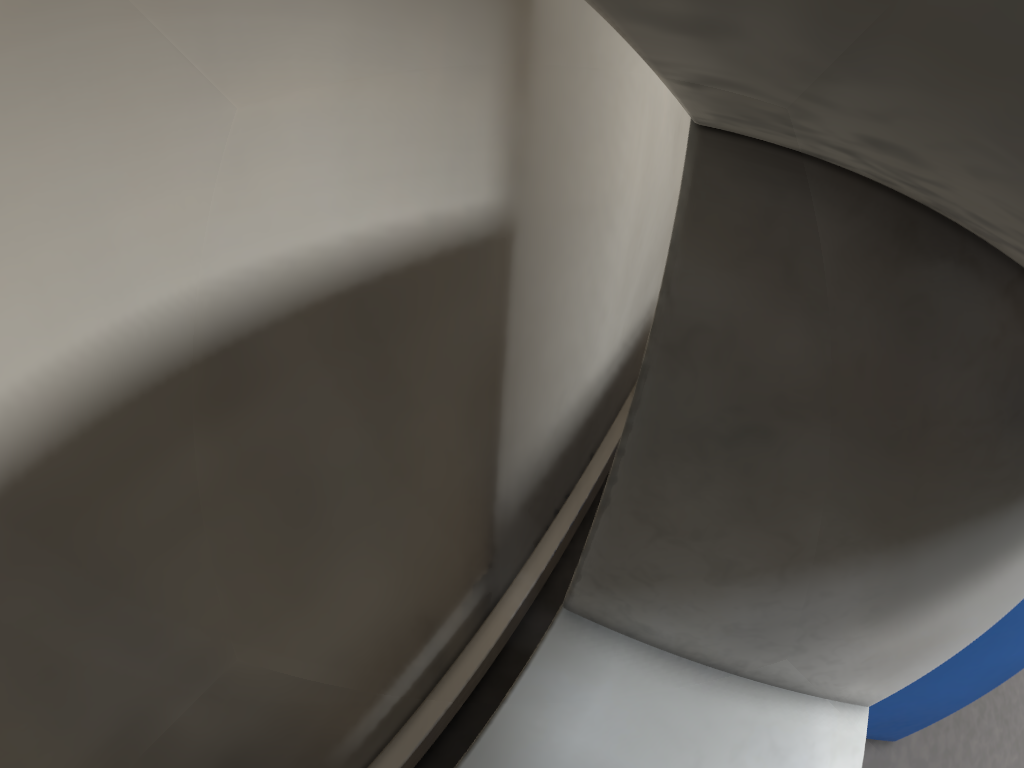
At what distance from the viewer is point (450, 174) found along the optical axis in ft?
0.682

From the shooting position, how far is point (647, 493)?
283mm

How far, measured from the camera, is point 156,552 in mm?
113

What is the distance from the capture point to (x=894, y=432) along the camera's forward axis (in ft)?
0.542

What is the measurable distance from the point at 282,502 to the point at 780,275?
0.916ft

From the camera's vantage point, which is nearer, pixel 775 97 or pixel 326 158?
pixel 775 97

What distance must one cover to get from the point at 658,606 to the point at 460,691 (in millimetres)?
404

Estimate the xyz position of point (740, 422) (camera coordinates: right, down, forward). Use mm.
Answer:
(140, 24, 221)

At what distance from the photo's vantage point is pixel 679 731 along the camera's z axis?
28.7cm

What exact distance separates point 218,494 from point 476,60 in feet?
0.856

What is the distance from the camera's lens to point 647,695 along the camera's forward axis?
1.071 feet

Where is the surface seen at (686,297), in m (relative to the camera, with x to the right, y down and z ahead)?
(0.096, -0.048, 0.207)

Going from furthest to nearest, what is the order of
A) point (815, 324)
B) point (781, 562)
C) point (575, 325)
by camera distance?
point (575, 325) → point (781, 562) → point (815, 324)

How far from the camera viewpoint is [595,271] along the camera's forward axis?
20.04 inches

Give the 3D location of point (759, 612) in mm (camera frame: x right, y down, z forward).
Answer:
(222, 205, 277)

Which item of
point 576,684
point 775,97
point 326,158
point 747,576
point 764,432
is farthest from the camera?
point 576,684

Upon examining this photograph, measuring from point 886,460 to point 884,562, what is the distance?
10.2 centimetres

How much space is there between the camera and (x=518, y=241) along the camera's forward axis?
0.999ft

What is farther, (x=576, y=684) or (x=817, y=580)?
(x=576, y=684)

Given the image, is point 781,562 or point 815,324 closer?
point 815,324

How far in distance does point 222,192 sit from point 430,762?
82.0 centimetres

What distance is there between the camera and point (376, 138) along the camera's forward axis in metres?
0.154

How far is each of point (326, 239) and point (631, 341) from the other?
2.905 ft
